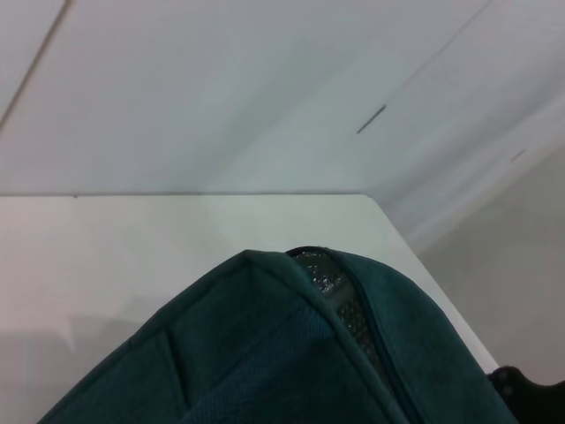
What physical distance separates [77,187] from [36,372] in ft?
0.48

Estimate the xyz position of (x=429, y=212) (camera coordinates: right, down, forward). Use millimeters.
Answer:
(341, -5, 1204)

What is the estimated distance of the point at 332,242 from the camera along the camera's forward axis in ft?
2.10

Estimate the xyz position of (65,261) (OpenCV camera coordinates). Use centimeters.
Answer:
(-14.2, 3.2, 36.5)

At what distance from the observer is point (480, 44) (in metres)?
0.58

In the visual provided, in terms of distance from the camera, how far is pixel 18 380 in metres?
0.29

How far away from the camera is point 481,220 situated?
1610 millimetres

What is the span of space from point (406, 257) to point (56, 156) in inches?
21.01

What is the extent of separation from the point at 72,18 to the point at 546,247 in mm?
1528

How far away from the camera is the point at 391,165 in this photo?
2.498 feet

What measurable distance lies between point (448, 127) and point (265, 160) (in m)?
0.34

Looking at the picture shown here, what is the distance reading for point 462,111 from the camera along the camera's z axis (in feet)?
2.39

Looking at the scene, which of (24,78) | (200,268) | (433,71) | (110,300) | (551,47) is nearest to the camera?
(24,78)

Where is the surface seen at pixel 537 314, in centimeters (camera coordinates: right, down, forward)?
(74.6, 28.5, 155.7)

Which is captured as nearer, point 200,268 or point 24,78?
point 24,78

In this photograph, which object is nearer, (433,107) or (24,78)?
(24,78)

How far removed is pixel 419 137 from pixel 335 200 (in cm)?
14.2

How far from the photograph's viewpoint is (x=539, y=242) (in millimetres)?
1533

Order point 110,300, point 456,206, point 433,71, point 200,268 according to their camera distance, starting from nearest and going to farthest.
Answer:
1. point 110,300
2. point 200,268
3. point 433,71
4. point 456,206

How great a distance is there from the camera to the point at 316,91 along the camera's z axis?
0.47m

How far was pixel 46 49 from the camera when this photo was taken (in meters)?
0.28

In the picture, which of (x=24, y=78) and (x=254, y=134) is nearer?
(x=24, y=78)

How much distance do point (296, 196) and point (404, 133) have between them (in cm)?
16.3
